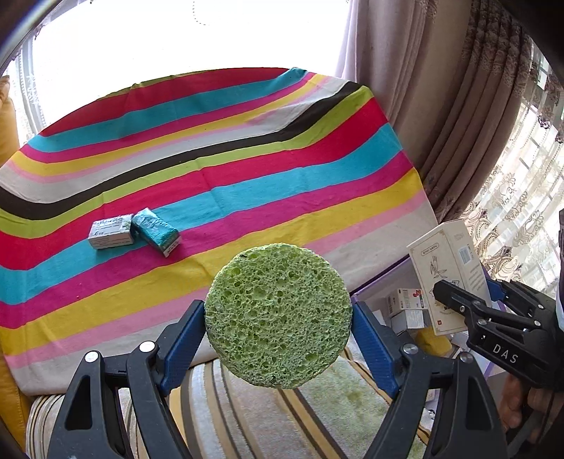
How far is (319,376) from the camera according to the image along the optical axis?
0.136m

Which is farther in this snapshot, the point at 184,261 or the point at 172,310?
the point at 184,261

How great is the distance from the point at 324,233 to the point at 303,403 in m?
0.215

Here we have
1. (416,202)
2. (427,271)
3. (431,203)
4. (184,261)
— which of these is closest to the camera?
(427,271)

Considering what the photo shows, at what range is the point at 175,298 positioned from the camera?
21.2 centimetres

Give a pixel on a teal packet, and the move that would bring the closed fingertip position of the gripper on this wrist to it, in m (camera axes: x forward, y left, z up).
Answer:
(157, 231), offset (0.098, 0.142, 0.050)

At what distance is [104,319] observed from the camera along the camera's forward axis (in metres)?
0.181

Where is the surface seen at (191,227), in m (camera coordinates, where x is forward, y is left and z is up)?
(0.271, 0.114, 0.022)

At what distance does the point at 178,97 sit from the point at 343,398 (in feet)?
2.158

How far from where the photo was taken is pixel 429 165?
78.8 centimetres

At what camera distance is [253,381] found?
3.50 inches

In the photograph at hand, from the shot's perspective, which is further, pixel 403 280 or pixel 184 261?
pixel 403 280

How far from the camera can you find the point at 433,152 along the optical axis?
29.05 inches

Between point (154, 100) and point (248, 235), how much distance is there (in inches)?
18.73

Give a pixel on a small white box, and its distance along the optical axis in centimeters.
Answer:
(111, 233), 22.2 centimeters

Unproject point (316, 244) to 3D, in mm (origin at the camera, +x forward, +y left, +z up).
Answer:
(276, -49, 1)

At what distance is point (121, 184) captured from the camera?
1.040ft

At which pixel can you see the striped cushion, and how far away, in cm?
[268, 417], 10.5 cm

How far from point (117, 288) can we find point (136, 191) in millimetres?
184

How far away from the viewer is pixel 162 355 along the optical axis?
0.065 metres
